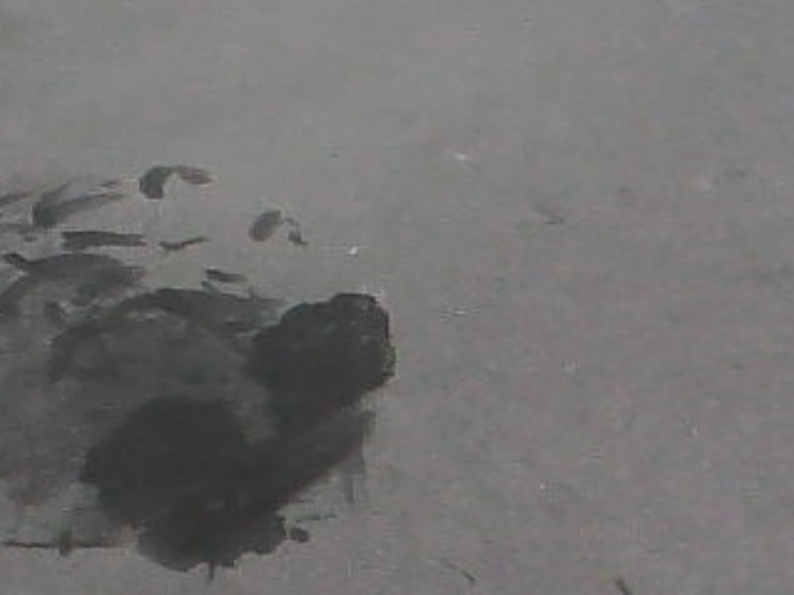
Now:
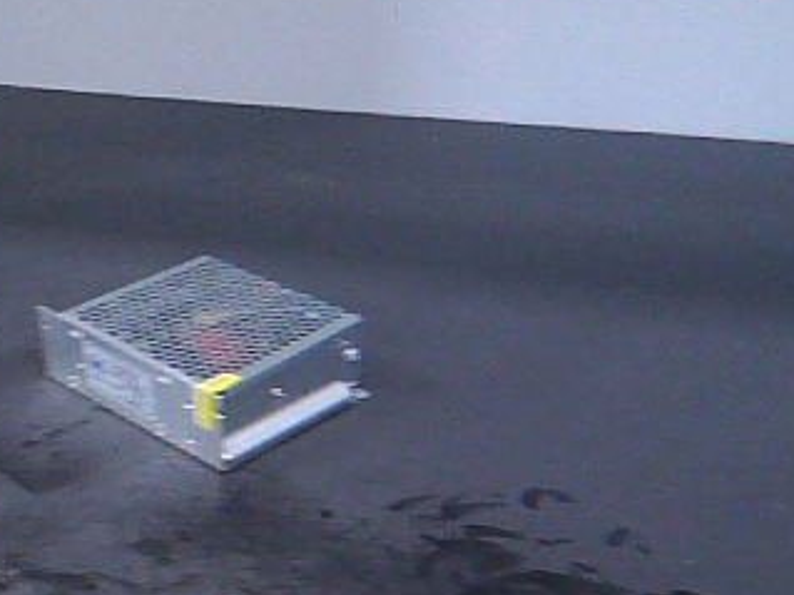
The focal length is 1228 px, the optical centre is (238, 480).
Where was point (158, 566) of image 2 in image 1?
out of view
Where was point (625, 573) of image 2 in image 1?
[275, 278]
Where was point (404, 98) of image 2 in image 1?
out of view
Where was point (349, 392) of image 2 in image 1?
out of view
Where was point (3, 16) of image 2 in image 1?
out of view
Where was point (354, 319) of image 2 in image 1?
out of view
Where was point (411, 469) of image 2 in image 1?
out of view
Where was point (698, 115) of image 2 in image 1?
out of view
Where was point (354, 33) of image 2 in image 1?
out of view
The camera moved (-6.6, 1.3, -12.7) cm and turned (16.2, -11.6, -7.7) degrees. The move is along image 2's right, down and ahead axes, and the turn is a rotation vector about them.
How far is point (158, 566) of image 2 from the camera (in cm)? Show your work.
In image 1: out of view, so can't triangulate
Estimated depth ≈ 48.2 cm
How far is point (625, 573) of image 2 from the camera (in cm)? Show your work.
In image 1: (275, 278)
Lens distortion: small
Corrected for the turn = (275, 278) rotated by (-16.2, 11.6, 7.7) degrees = (533, 651)
Disparity in x = 533 - 625 = -92 px
Pixels from centre = 533 - 238 = 295 px
Depth = (focal length * move right - pixels from centre * move ahead) / disparity = (1228 * (-6.6) - 295 * (-12.7)) / (-92) = (-8104.8 - (-3746.5)) / (-92) = -4358.3 / (-92) = 47.4 cm
